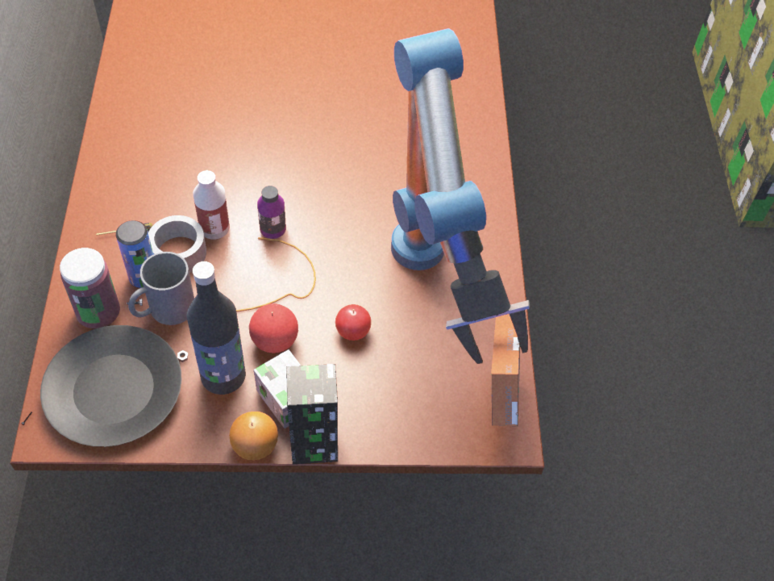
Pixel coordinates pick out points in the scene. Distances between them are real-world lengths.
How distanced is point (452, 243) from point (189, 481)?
1351 mm

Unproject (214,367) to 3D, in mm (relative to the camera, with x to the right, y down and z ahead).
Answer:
(-276, 123, 1591)

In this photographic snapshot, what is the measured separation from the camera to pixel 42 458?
158.5 centimetres

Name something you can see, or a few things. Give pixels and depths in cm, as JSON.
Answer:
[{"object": "mug", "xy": [166, 299], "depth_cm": 167.3}, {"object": "plate", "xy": [110, 386], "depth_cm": 166.0}]

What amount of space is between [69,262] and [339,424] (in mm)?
515

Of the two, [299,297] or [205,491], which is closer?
[299,297]

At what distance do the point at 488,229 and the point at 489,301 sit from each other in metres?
0.393

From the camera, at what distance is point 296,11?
221.7cm

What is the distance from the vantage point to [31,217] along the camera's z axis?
2.540m

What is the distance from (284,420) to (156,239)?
438mm

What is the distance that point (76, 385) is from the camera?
1.658m

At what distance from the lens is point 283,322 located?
5.455 ft

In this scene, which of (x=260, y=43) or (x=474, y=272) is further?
(x=260, y=43)

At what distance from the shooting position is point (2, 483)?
2.349m

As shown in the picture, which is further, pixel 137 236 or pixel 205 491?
pixel 205 491

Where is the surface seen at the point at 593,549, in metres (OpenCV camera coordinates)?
(0.515, 0.645, 2.484)

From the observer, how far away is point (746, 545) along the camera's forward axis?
8.221 ft

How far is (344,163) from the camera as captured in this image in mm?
1967
